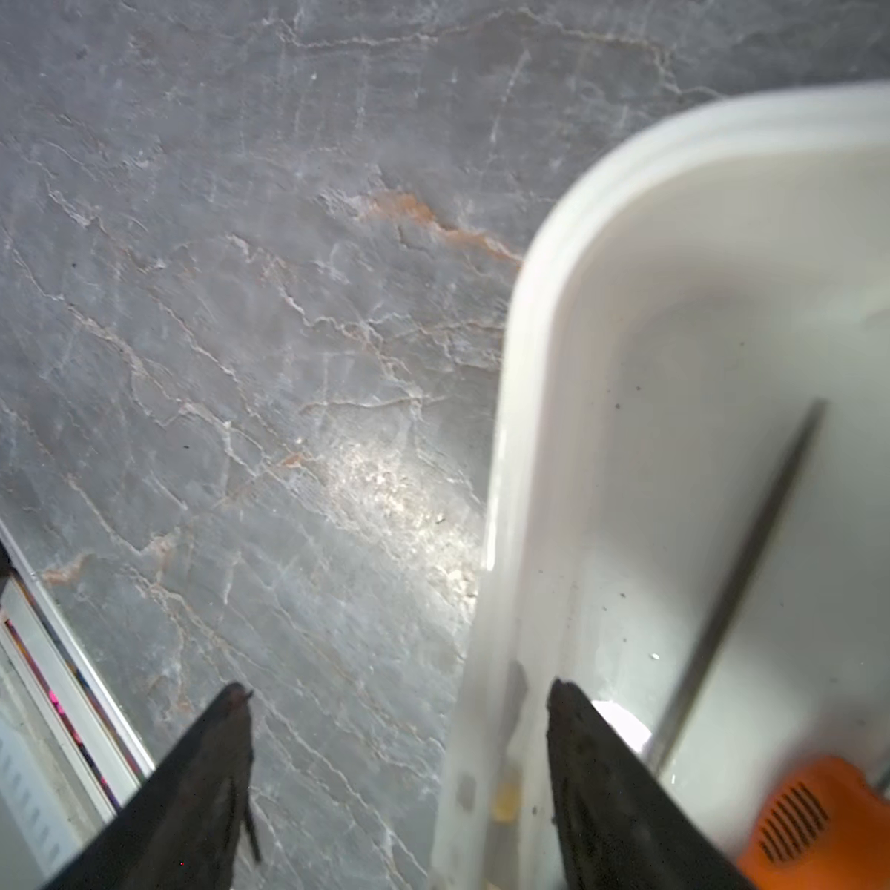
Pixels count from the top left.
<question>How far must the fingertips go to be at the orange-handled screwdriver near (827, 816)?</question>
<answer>9.8 cm</answer>
